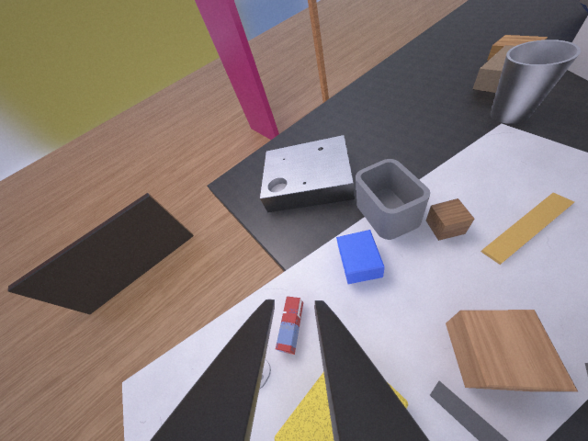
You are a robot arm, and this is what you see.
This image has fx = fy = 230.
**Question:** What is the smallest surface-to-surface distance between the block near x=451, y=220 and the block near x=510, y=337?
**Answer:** 9 centimetres

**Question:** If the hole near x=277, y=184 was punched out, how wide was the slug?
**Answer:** 3 centimetres

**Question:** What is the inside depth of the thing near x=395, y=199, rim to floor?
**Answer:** 5 centimetres

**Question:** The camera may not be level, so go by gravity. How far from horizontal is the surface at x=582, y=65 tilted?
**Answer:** 90°

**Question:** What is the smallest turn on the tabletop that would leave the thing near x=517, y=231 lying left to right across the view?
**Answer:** 32°

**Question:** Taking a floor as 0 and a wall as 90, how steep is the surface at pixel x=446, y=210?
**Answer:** 0°

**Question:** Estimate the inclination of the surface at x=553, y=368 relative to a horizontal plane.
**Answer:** 0°

